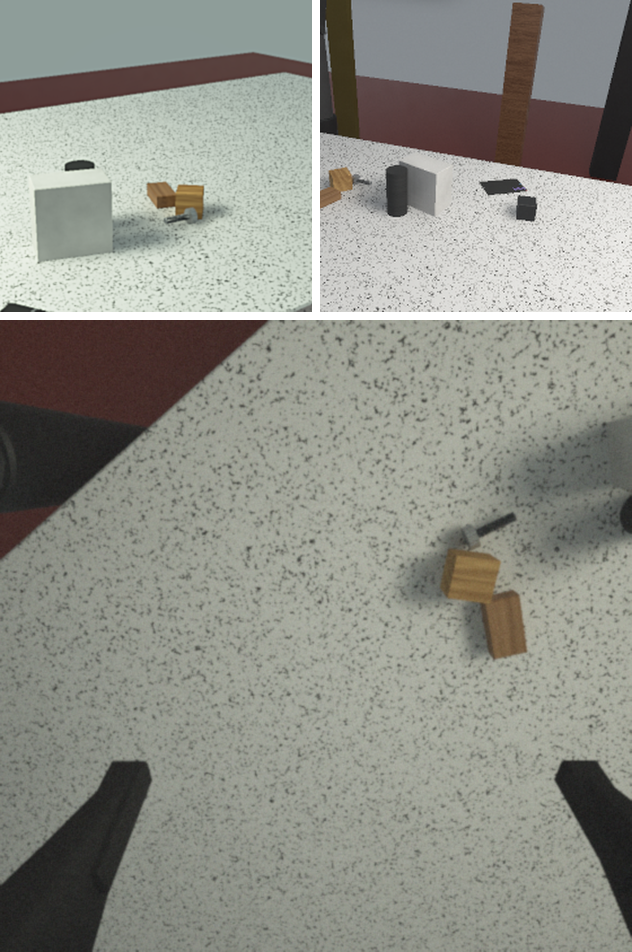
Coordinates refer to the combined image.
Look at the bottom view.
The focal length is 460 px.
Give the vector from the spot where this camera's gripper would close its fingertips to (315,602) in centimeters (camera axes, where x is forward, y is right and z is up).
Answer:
(26.8, -1.0, 6.4)

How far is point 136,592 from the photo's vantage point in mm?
398

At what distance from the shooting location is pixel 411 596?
1.250 ft

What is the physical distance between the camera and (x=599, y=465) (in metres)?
0.34

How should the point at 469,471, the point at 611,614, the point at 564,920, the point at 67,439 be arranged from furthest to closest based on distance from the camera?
the point at 564,920
the point at 67,439
the point at 611,614
the point at 469,471

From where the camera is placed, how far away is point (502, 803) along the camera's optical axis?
1.462 feet

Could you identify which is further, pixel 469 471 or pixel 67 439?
pixel 67 439

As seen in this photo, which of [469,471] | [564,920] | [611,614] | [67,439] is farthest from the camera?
[564,920]

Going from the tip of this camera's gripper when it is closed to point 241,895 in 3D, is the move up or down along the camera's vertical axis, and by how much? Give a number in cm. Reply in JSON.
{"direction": "down", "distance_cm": 25.5}

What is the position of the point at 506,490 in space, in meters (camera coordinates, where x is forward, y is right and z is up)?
(0.347, 0.144, 0.110)

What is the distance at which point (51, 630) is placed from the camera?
1.367 feet

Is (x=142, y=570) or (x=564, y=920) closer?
(x=142, y=570)

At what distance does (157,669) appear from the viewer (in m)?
0.42

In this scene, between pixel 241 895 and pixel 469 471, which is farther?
pixel 241 895

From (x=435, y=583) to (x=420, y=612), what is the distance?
0.086 ft

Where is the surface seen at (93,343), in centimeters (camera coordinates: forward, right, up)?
(102.9, -50.0, 65.7)

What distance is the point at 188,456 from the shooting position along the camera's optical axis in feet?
1.17

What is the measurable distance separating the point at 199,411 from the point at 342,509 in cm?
13.0

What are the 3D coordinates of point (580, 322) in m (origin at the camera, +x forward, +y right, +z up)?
(0.307, 0.177, 0.210)

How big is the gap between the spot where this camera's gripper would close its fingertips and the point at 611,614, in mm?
346

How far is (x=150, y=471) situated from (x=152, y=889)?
451 millimetres

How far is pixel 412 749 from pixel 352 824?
0.11m

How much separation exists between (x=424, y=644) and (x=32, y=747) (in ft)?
1.32

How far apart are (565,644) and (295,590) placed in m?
0.23

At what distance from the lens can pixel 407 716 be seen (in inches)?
16.55

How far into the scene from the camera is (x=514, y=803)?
44.5cm

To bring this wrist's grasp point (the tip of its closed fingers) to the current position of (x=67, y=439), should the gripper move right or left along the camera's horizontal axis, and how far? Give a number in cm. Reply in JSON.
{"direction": "left", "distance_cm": 23.6}
